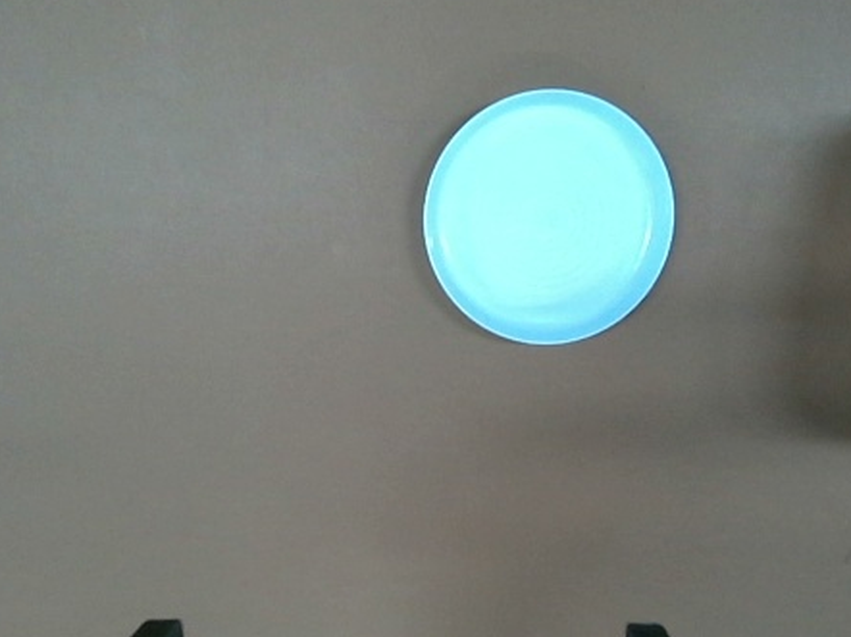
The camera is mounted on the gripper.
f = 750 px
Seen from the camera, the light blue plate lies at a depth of 0.567 meters.
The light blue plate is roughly 0.186 meters across.
